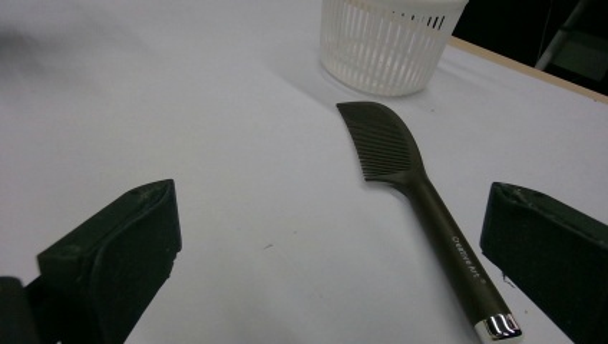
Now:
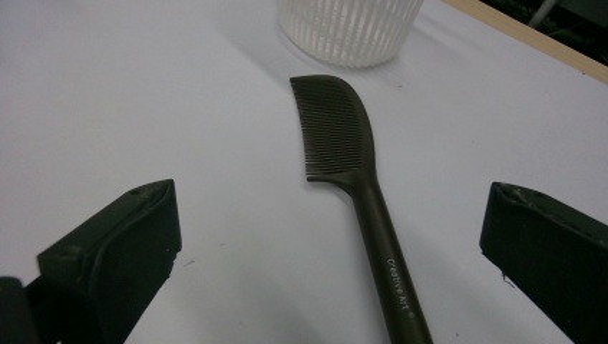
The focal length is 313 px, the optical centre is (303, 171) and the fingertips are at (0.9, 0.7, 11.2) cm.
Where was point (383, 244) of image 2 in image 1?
[444, 227]
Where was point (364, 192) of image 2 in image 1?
[419, 187]
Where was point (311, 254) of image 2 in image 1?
[377, 239]
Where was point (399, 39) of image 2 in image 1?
[427, 75]
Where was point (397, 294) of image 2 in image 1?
[467, 265]
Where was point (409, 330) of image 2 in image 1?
[482, 294]
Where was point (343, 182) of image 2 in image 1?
[397, 181]
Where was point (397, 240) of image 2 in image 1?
[456, 223]
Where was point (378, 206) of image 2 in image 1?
[433, 197]
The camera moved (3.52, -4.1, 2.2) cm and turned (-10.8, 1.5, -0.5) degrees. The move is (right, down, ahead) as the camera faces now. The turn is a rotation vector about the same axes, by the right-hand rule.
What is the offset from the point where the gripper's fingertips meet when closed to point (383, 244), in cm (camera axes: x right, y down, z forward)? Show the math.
Match in image 1: (444, 227)
Lens distortion: small
With the camera's turn undone = (444, 227) rotated by (10.8, -1.5, 0.5) degrees = (432, 168)
Shift in y = 168 - 244 = -76 px
Pixels from centre = 168 - 171 = -3 px
Depth = (focal length * move down - pixels from centre * move ahead) / shift = (313 * (-4.1) - (-3) * 2.2) / (-76) = (-1283.3 - (-6.6)) / (-76) = -1276.7 / (-76) = 16.8 cm
Right of the camera = (x - centre x) * depth / focal length = (383 - 303) * 16.8 / 313 = 4.3 cm
Down from the camera = (y - centre y) * depth / focal length = (244 - 171) * 16.8 / 313 = 3.9 cm
From the fingertips = (right, down, depth) - fingertips = (4.3, 3.9, 16.8) - (0.9, 0.7, 11.2) = (3.4, 3.2, 5.6) cm
Between the fingers? no
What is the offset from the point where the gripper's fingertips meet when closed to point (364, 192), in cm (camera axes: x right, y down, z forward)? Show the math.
Match in image 1: (419, 187)
Lens distortion: small
With the camera's turn undone = (419, 187) rotated by (10.8, -1.5, 0.5) degrees = (411, 129)
Shift in y = 129 - 192 = -63 px
Pixels from centre = 129 - 171 = -42 px
Depth = (focal length * move down - pixels from centre * move ahead) / shift = (313 * (-4.1) - (-42) * 2.2) / (-63) = (-1283.3 - (-92.4)) / (-63) = -1190.9 / (-63) = 18.9 cm
Right of the camera = (x - centre x) * depth / focal length = (364 - 303) * 18.9 / 313 = 3.7 cm
Down from the camera = (y - centre y) * depth / focal length = (192 - 171) * 18.9 / 313 = 1.3 cm
From the fingertips = (right, down, depth) - fingertips = (3.7, 1.3, 18.9) - (0.9, 0.7, 11.2) = (2.8, 0.6, 7.7) cm
Between the fingers? no
